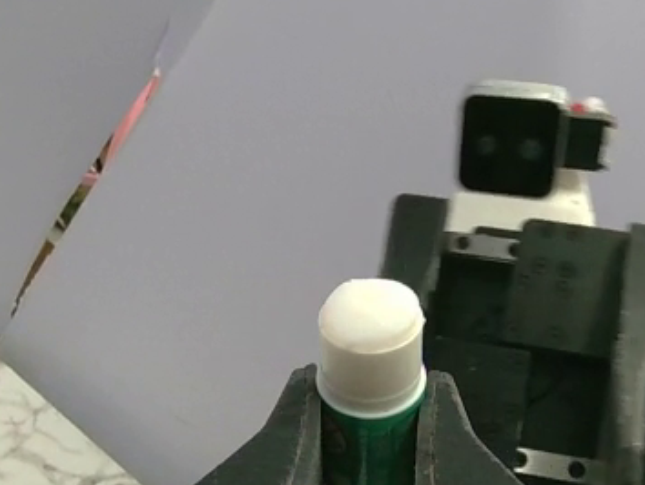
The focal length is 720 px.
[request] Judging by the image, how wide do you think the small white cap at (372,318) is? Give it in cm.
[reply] ~1.7cm
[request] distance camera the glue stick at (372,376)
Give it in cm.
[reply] ~11.8cm
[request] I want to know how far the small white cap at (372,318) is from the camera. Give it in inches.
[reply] ~4.6in
